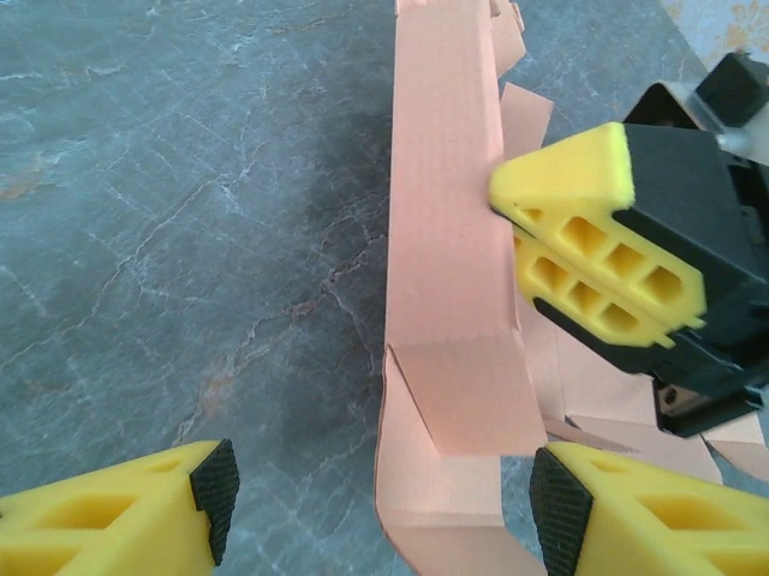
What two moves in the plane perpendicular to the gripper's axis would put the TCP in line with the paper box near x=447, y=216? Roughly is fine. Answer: right: 2cm, up: 3cm
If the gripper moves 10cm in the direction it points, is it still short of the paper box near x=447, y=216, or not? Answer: no
